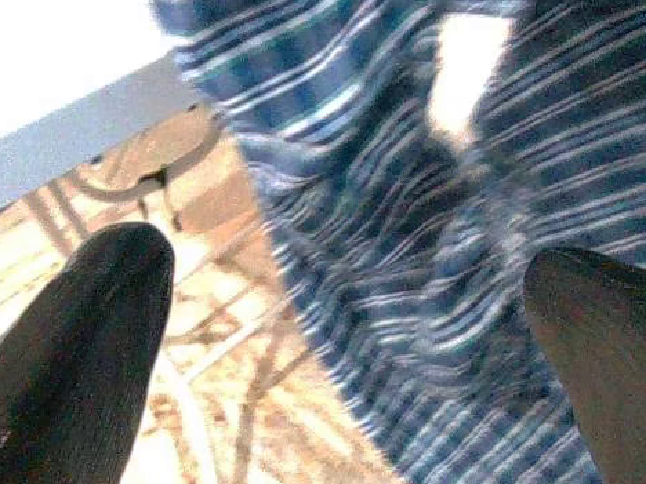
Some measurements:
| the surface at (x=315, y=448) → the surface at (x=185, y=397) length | 8.8 in |
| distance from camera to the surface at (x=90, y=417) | 2.7 in |
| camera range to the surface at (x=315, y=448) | 36.0 in |
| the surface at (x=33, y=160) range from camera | 13.5 in |
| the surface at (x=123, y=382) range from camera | 3.1 in |
